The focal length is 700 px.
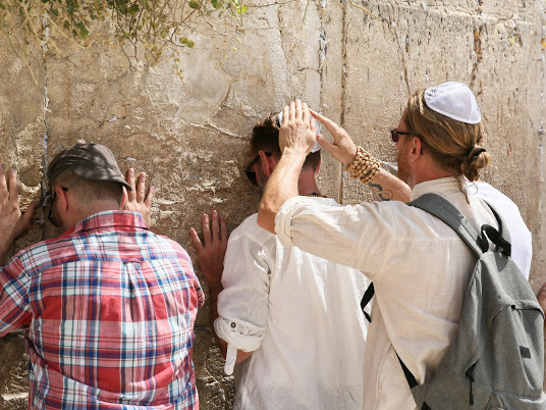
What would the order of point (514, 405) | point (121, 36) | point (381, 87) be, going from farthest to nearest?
point (381, 87) → point (121, 36) → point (514, 405)

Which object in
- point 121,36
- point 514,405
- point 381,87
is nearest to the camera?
point 514,405

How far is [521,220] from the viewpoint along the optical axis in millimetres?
3088

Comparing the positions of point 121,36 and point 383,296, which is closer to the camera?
point 383,296

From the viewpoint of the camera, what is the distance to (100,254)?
94.0 inches

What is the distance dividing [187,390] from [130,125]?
46.5 inches

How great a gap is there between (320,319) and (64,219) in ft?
3.55

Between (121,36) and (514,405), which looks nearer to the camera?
(514,405)

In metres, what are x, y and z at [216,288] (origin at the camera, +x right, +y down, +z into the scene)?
(-0.25, 0.37, 3.13)

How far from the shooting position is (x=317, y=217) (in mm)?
2245

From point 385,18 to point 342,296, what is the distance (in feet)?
5.13

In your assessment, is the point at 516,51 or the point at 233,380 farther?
the point at 516,51

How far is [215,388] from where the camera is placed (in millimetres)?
3227

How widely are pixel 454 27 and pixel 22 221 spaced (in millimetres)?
2469

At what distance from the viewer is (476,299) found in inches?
86.5

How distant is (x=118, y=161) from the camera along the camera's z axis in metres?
3.02

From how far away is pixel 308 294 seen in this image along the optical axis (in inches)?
112

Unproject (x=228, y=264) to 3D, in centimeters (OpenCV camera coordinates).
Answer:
(-18, 25, 290)

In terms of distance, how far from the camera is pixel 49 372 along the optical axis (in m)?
2.31

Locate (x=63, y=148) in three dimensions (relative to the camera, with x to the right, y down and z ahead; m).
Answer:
(-0.89, -0.24, 2.94)

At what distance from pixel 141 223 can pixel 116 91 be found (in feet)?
2.56

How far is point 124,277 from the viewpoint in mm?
2384

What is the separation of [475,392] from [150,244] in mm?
1210
